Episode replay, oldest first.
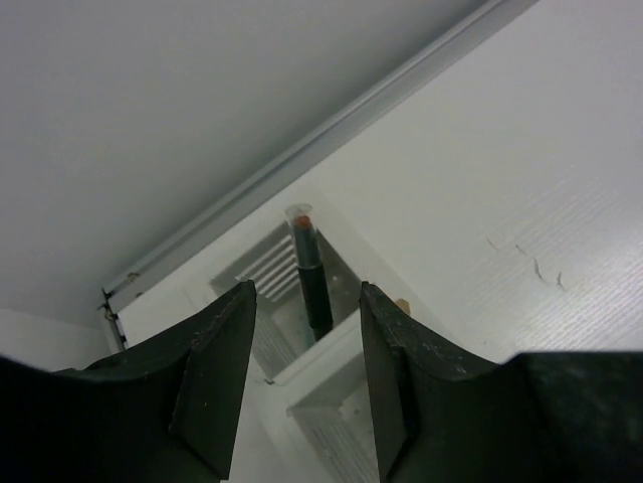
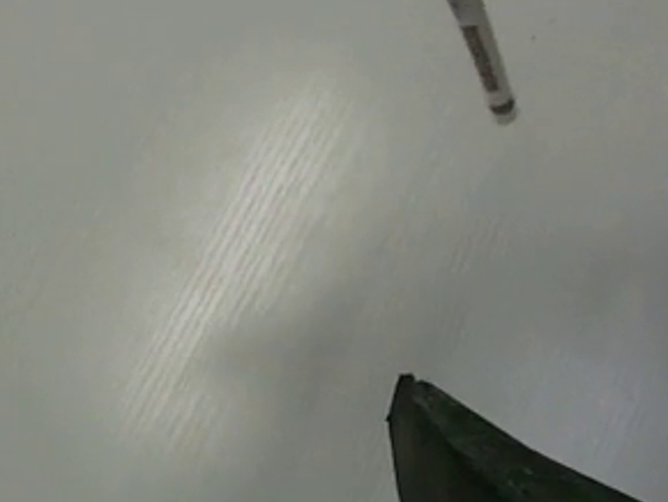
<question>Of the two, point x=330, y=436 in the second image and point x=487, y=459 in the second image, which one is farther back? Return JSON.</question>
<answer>{"answer": "point x=330, y=436 in the second image"}</answer>
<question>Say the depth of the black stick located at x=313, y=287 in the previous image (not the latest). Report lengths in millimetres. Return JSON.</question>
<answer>{"answer_mm": 248}</answer>
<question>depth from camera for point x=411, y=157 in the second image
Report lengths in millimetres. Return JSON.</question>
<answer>{"answer_mm": 484}</answer>
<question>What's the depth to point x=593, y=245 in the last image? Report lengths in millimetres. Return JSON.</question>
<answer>{"answer_mm": 492}</answer>
